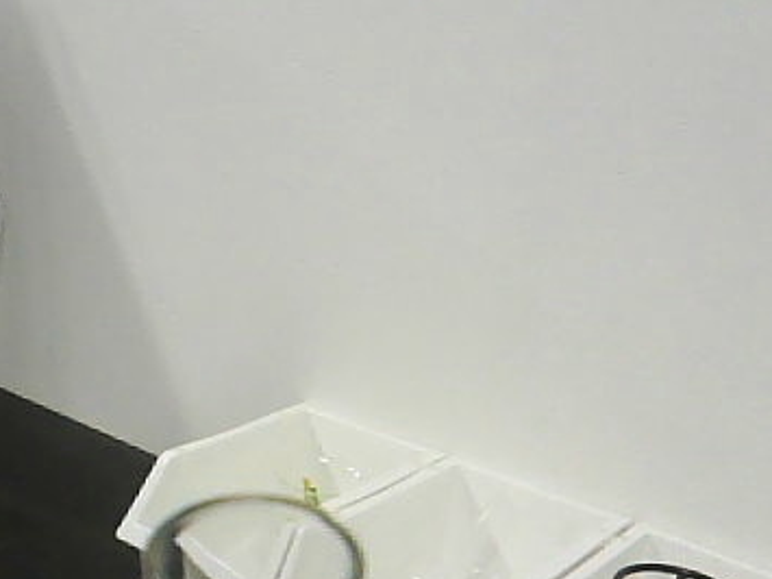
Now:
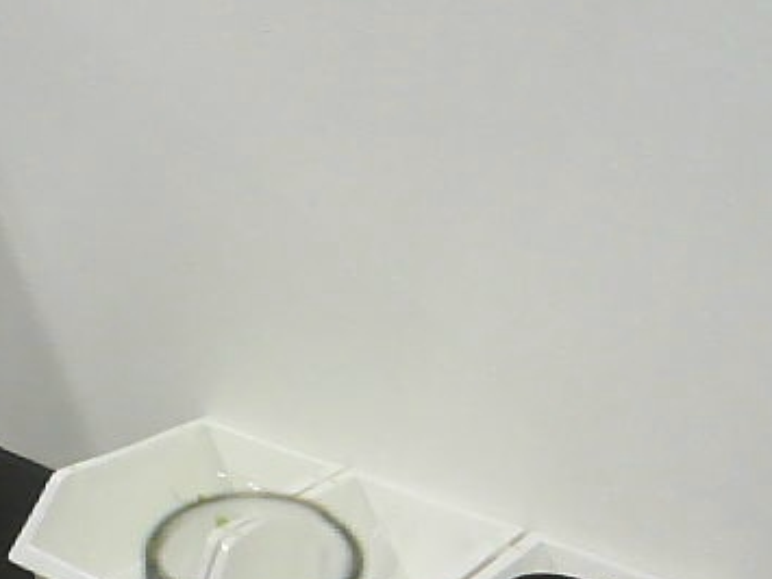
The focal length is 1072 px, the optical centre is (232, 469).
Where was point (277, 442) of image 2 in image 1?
[376, 429]
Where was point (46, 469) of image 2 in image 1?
[147, 452]
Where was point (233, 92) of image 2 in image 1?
[345, 82]
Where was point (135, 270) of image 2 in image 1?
[239, 258]
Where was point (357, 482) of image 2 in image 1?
[459, 469]
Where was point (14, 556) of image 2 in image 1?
[121, 533]
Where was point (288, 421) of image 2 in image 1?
[388, 408]
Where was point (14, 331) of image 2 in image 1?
[115, 316]
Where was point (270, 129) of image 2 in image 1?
[381, 118]
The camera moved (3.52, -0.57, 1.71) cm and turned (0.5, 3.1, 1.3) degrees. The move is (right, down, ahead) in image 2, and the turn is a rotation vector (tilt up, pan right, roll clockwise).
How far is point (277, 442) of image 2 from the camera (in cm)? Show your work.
Same point in image 1: (376, 429)
Lens distortion: small
Corrected for the turn = (376, 429) rotated by (-0.5, -3.1, -1.3) degrees = (316, 436)
Disparity in x = 316 - 277 = 39 px
Pixels from centre = 316 - 232 = 84 px
Depth = (focal length × move right - pixels from centre × move ahead) / disparity = (1072 × 3.52 - 84 × 1.71) / 39 = (3773.44 - 143.64) / 39 = 3629.8 / 39 = 93.1 cm
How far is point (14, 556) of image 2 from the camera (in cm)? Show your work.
Same point in image 1: (121, 533)
Lens distortion: small
Corrected for the turn = (121, 533) rotated by (-0.5, -3.1, -1.3) degrees = (64, 546)
Disparity in x = 64 - 14 = 50 px
Pixels from centre = 64 - 232 = -168 px
Depth = (focal length × move right - pixels from centre × move ahead) / disparity = (1072 × 3.52 - (-168) × 1.71) / 50 = (3773.44 - (-287.28)) / 50 = 4060.72 / 50 = 81.2 cm
